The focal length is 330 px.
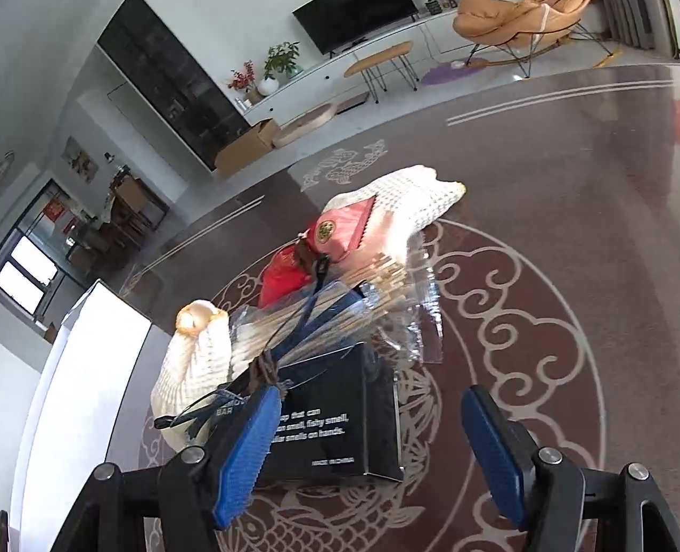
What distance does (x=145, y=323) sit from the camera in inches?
15.36

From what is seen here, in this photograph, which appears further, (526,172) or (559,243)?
(526,172)

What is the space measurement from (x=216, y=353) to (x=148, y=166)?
4700 mm

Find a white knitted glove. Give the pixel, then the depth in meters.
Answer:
(191, 365), 0.187 meters

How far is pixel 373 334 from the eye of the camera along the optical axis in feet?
0.541

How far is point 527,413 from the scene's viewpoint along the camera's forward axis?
119mm

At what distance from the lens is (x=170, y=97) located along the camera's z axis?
8.847 ft

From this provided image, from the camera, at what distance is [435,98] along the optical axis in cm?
159.2

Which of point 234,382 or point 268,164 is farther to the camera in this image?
point 268,164

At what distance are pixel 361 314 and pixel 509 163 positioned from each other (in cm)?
17.7

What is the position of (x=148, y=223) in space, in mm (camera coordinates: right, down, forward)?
(-2607, -753, 3888)

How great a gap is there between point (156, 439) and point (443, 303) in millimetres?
293

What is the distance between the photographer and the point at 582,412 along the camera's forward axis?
0.338 feet

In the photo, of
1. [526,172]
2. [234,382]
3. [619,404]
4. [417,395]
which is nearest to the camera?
[619,404]

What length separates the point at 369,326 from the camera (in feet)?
0.544

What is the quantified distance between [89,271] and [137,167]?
6.157 feet

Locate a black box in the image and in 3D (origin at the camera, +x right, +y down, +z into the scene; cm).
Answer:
(341, 419), at (0.0, 6.4, 13.7)

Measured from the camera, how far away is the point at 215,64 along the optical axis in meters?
2.459

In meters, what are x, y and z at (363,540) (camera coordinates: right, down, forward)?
(0.009, 0.125, 0.119)
